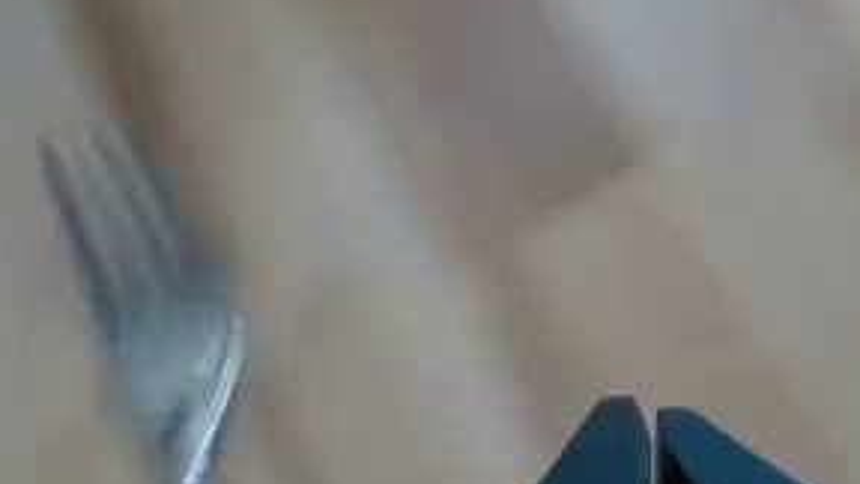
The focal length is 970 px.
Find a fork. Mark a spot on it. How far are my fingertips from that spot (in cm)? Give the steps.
Where the fingertips would meet: pixel (672, 440), depth ≈ 10.9 cm
Fork: pixel (174, 333), depth ≈ 17.7 cm
Forward = object depth − fingertip depth = 17.7 − 10.9 = 6.8 cm
Right of the fingertips ≈ -8.4 cm
Down from the fingertips ≈ -0.8 cm
Straight-line distance = √(forward² + right² + down²) = √(6.8² + (-8.4)² + (-0.8)²) = 10.8 cm
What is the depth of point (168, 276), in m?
0.179
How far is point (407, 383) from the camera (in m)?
0.169
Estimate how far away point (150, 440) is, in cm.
17.3
